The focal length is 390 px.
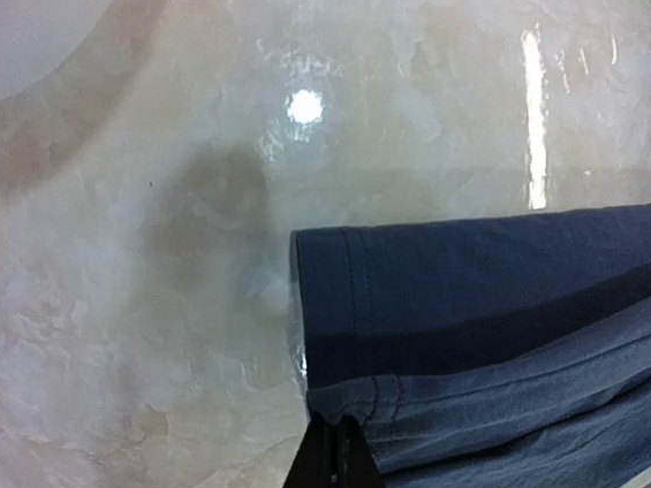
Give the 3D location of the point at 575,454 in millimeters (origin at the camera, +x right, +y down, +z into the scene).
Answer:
(175, 150, 210)

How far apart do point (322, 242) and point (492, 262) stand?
7.8cm

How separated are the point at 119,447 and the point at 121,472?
0.021m

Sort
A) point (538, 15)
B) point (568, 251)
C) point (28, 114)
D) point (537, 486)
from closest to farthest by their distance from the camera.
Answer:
1. point (28, 114)
2. point (538, 15)
3. point (568, 251)
4. point (537, 486)

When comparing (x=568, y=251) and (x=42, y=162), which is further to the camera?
(x=568, y=251)

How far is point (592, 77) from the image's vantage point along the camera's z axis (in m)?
0.160

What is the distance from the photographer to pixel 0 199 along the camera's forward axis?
5.26 inches

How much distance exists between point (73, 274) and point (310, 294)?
0.343ft

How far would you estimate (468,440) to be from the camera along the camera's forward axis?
187mm

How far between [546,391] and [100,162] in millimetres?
235

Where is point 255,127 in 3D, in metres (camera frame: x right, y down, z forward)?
(-0.027, -0.045, 0.145)

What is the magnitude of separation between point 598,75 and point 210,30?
193 millimetres

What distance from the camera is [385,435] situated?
153mm

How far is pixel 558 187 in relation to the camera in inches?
6.70

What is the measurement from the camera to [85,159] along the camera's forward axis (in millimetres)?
137

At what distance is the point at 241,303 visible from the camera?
0.160 metres

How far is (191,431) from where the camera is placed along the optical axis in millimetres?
171

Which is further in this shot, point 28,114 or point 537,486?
point 537,486

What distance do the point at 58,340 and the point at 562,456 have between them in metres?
0.309

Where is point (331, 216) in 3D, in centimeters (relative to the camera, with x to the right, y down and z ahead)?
(0.2, -1.1, 15.7)

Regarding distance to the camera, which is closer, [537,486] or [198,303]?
[198,303]

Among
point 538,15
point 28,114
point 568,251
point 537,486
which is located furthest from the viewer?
point 537,486

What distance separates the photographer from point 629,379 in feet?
0.671
